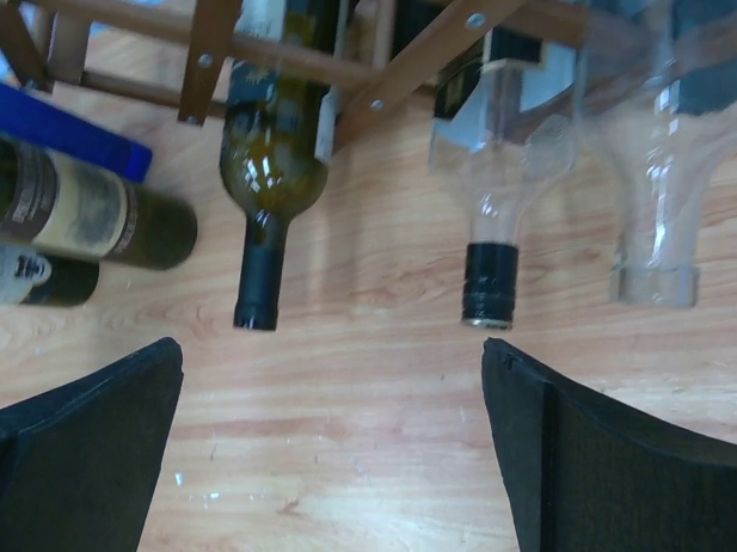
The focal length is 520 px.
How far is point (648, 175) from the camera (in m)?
0.195
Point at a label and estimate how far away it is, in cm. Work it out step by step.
Location: (72, 214)
Endpoints: (17, 191), (136, 223)
Size in the image = sqrt((136 - 17)**2 + (223 - 191)**2) = 123 px
Real size ~ 9.0 cm
Depth = focal length * real size / size in the image = 520 * 9.0 / 123 = 38.0 cm
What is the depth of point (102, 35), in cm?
57.1
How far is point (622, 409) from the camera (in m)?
0.094
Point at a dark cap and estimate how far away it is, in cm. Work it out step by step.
Location: (491, 257)
Endpoints: (486, 328), (493, 242)
Size in the image = sqrt((493 - 486)**2 + (328 - 242)**2) = 86 px
Real size ~ 4.6 cm
Depth = focal length * real size / size in the image = 520 * 4.6 / 86 = 27.8 cm
